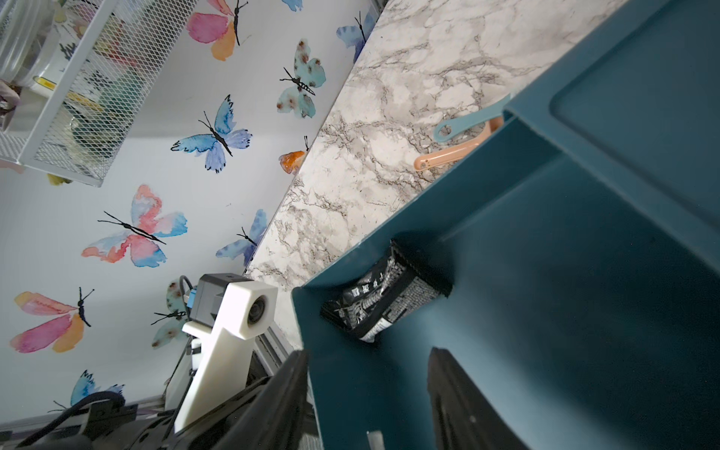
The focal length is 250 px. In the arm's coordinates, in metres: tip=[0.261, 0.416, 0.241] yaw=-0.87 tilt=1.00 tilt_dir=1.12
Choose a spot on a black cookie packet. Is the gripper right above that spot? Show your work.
Black cookie packet: at (401, 285)
Where the gripper would land: (477, 351)
Error right in the image ≈ -0.008 m
Error up in the image ≈ 0.039 m
Image right, in the arm's axes = (cos(yaw), sin(yaw)) = (cos(-0.87), sin(-0.87)) = (0.645, -0.764)
Image up, in the arm's axes = (-sin(yaw), cos(yaw)) = (0.764, 0.645)
Move = error right × image right + error up × image up = -0.008 × (0.645, -0.764) + 0.039 × (0.764, 0.645) = (0.025, 0.031) m
Target = tip + move = (0.261, 0.416) + (0.025, 0.031) = (0.286, 0.447) m
Distance to move = √(0.025² + 0.031²) = 0.040 m
Lined up (within 0.02 m)? 0.040 ≥ 0.02, so no
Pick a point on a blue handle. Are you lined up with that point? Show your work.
Blue handle: at (461, 124)
Where the gripper would land: (477, 351)
Error right in the image ≈ 0.029 m (as if seen from straight overhead; perspective puts the point's pixel left of the landing spot)
Error up in the image ≈ 0.257 m
Image right, in the arm's axes = (cos(yaw), sin(yaw)) = (cos(-0.87), sin(-0.87)) = (0.645, -0.764)
Image up, in the arm's axes = (-sin(yaw), cos(yaw)) = (0.764, 0.645)
Move = error right × image right + error up × image up = 0.029 × (0.645, -0.764) + 0.257 × (0.764, 0.645) = (0.215, 0.144) m
Target = tip + move = (0.261, 0.416) + (0.215, 0.144) = (0.476, 0.560) m
Distance to move = √(0.215² + 0.144²) = 0.259 m
Lined up (within 0.02 m)? 0.259 ≥ 0.02, so no
